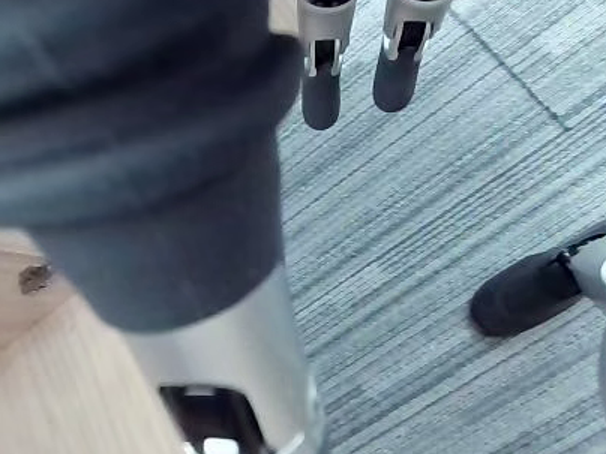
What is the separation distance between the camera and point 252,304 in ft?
0.24

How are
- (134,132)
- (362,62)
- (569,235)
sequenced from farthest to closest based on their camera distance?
(362,62), (569,235), (134,132)

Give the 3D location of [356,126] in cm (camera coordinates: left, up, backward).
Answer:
(-7.1, 13.7, -62.7)

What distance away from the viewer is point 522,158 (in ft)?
1.87

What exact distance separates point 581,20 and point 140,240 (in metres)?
0.67

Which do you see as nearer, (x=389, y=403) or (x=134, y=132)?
(x=134, y=132)

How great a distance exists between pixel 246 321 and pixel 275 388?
0.02 meters

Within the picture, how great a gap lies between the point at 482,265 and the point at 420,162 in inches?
5.80

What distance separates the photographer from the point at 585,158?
55.4 cm

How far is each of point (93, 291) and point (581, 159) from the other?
23.76 inches

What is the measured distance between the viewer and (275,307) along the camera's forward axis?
0.08 meters

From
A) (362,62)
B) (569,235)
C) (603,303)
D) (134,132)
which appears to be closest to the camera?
(134,132)

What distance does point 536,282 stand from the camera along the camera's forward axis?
1.687 feet

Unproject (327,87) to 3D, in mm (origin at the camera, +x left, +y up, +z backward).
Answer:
(-11, 62, -201)

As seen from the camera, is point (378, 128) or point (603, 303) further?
point (378, 128)

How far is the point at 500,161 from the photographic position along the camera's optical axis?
57.6 centimetres

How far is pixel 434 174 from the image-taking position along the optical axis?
23.28 inches

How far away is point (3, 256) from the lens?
45.4cm

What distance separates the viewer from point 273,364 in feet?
0.26

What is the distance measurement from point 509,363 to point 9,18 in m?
0.58

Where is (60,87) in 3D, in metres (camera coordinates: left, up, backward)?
(0.029, 0.017, -0.051)

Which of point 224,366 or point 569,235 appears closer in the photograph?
point 224,366
